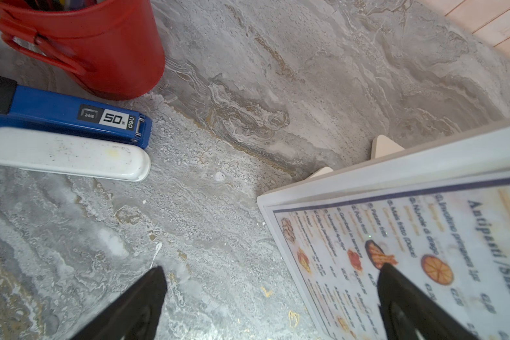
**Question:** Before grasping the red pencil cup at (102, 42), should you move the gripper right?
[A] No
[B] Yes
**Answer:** A

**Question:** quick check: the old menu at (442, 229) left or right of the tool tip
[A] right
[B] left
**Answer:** A

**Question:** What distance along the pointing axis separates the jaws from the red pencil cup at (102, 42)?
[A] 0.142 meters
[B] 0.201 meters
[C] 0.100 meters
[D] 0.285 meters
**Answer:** C

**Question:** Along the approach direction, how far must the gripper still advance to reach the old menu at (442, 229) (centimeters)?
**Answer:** 2.5 centimeters

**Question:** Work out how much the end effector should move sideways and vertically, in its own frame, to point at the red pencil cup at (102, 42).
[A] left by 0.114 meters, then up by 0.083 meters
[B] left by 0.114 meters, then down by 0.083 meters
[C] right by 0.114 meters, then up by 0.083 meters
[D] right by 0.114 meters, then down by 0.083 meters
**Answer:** A

